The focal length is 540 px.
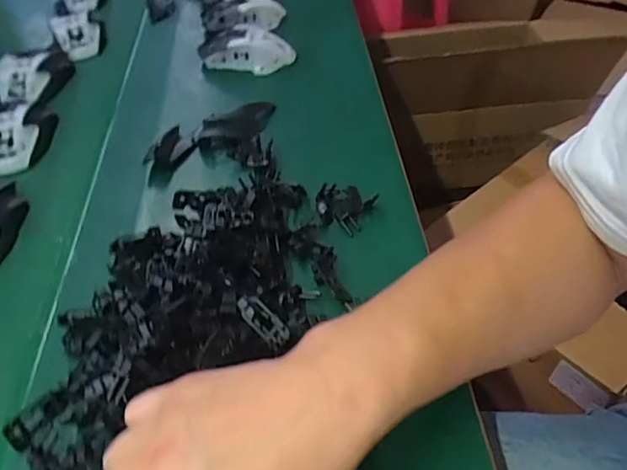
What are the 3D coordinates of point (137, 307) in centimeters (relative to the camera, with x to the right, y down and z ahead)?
(-12.5, 5.1, 38.6)

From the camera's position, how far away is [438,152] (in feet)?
3.638

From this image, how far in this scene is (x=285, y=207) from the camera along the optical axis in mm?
484

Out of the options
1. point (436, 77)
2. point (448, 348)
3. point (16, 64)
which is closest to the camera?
point (448, 348)

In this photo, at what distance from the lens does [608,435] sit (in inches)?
16.21

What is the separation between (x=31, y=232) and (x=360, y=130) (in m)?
0.526

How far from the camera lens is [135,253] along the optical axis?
1.435 ft

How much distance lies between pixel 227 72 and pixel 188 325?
0.368 meters

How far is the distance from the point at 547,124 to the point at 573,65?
15.9 centimetres

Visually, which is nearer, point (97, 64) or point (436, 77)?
point (97, 64)

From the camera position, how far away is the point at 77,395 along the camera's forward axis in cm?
35.2

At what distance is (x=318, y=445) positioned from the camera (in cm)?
24.6

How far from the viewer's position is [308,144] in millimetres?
832

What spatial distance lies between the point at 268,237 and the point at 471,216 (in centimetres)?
54.7

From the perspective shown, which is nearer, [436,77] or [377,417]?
[377,417]

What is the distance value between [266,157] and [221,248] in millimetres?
132

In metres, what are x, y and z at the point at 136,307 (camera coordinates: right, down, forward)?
(-0.126, 0.052, 0.386)

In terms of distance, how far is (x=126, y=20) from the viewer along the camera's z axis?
0.716 metres

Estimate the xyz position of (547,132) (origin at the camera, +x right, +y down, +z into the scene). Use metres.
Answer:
(0.411, -0.180, 0.952)

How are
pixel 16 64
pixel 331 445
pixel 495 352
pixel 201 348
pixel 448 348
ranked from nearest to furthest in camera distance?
pixel 331 445 → pixel 448 348 → pixel 495 352 → pixel 201 348 → pixel 16 64

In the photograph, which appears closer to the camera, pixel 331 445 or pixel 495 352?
pixel 331 445

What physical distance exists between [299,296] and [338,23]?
0.654 meters

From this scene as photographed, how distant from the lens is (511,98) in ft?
3.281
